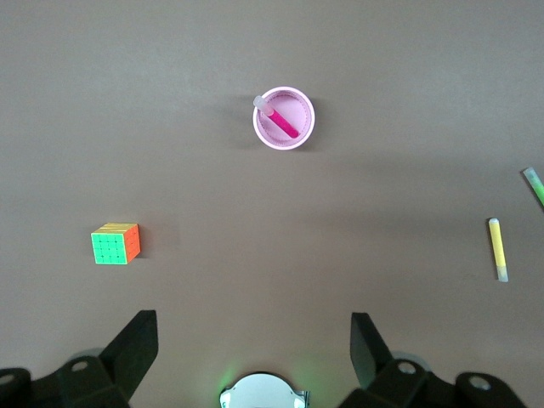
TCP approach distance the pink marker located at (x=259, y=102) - 313 mm
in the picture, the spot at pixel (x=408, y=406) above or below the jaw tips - below
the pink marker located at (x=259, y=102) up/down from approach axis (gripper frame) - up by 182 mm
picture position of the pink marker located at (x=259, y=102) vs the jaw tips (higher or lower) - higher
